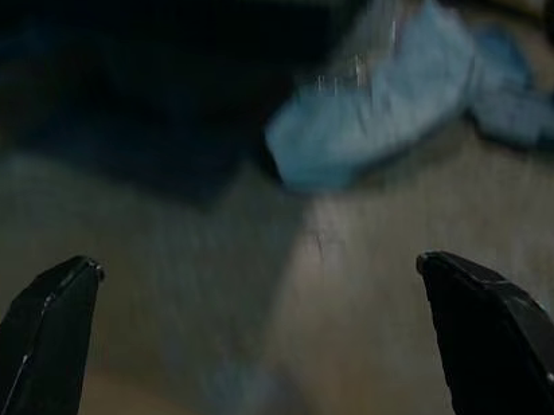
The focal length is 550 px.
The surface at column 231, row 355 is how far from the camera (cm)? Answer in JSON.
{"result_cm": 14.9}
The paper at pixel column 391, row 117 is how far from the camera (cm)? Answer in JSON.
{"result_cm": 21.6}
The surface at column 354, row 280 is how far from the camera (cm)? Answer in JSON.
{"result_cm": 17.2}
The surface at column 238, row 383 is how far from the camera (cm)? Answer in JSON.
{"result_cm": 14.4}
